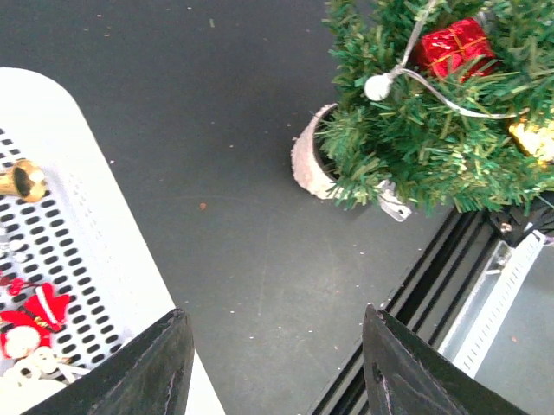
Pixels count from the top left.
Along the camera's viewing axis, pixel [260, 236] is 37.4cm out.
Looking through the camera, pixel [464, 88] is about 18.0cm away.
Pixel [486, 321] appears at a camera distance of 47.6cm.
Comparing pixel [41, 199] and pixel [241, 306], the more distant object is pixel [241, 306].
